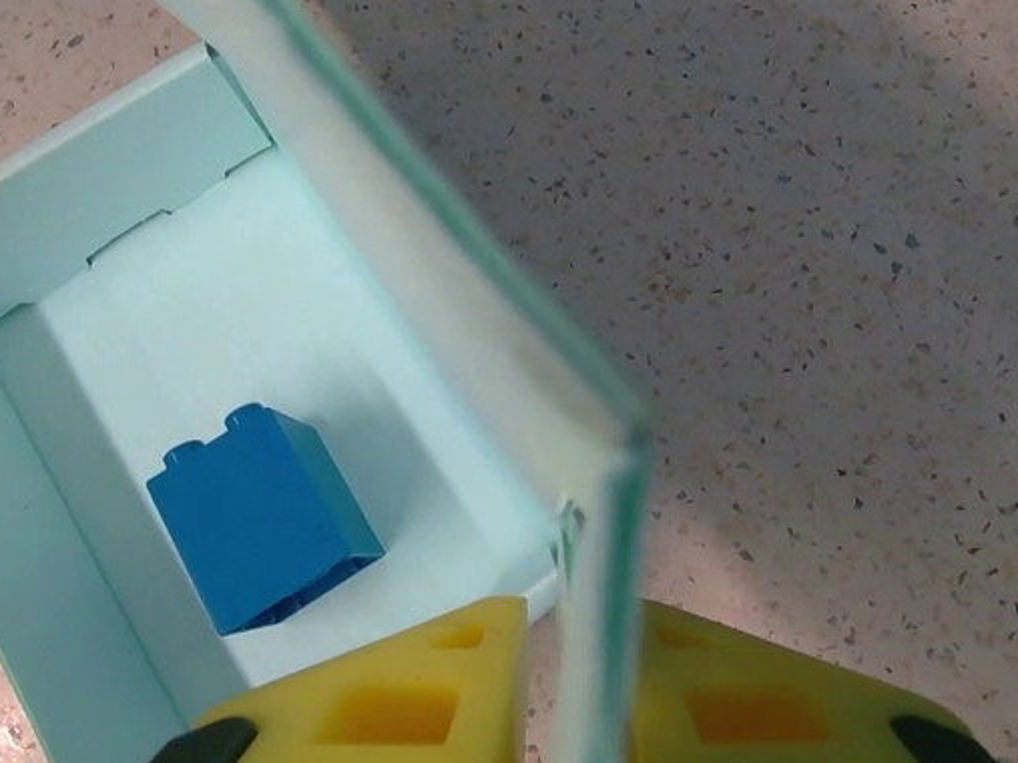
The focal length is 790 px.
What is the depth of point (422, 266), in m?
0.212
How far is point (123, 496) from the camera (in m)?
0.205
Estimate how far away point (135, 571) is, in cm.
19.9
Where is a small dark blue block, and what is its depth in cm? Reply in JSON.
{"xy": [268, 527], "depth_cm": 16.8}
